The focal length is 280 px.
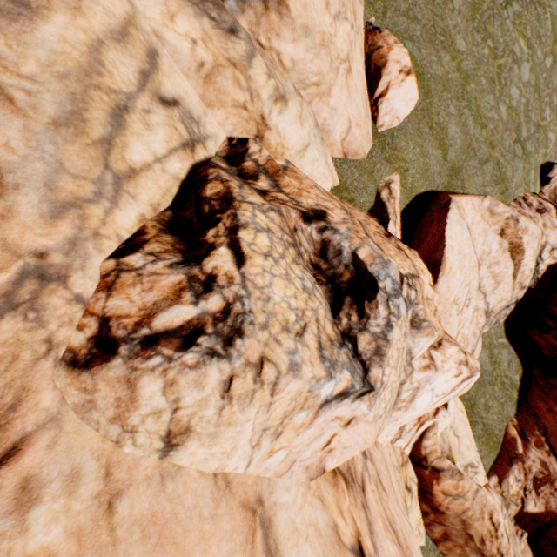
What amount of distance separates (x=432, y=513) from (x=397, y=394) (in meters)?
7.47

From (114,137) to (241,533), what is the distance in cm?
505

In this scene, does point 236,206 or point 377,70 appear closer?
point 236,206

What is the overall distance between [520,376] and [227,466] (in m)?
17.0

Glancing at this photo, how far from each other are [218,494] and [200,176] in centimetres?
450

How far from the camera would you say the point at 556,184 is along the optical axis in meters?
15.6

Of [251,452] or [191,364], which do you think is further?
[251,452]

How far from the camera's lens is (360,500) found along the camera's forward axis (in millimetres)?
4629

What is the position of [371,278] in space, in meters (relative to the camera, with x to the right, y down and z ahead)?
(1.59, -0.01, 4.78)

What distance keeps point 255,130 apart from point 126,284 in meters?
4.31

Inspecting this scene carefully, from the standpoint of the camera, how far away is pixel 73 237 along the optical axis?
321 centimetres

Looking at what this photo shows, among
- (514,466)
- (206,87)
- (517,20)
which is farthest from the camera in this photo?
(517,20)

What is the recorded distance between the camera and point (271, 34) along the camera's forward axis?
23.2 ft

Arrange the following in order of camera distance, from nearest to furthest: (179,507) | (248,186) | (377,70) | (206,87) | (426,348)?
(179,507) < (248,186) < (206,87) < (426,348) < (377,70)

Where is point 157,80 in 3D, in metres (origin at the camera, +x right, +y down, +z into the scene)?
(-1.98, -3.26, 4.59)

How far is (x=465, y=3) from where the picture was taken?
42.4 ft

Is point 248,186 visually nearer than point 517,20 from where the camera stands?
Yes

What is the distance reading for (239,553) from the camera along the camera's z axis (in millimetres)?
2844

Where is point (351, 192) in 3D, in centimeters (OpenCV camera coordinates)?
(232, -273, 888)

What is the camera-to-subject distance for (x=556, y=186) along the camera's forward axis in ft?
51.5

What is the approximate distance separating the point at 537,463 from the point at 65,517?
659 inches

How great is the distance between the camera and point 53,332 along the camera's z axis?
2947 mm

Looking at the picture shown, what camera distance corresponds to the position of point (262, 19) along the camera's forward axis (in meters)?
6.86
